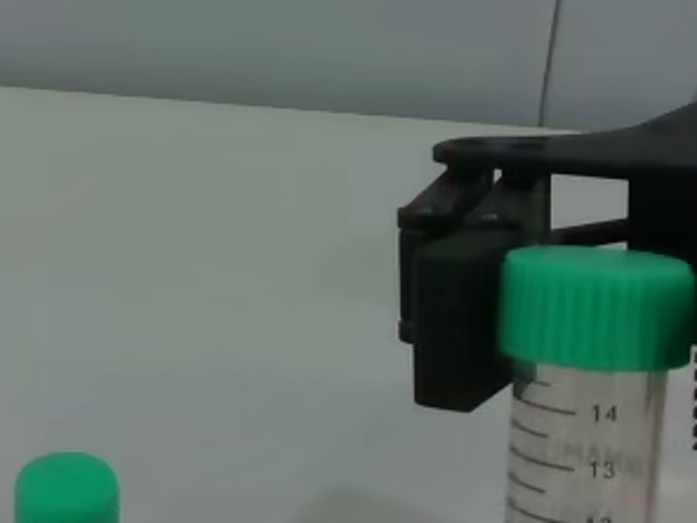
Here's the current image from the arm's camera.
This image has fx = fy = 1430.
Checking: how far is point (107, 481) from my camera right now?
I'd say 28.6 centimeters.
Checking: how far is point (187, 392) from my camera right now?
I'd say 53.5 centimeters.
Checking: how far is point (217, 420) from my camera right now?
I'd say 52.1 centimeters.
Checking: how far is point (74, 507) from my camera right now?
I'd say 27.7 centimeters.
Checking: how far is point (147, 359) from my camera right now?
I'd say 55.2 centimeters.
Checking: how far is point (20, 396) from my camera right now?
I'd say 52.1 centimeters.
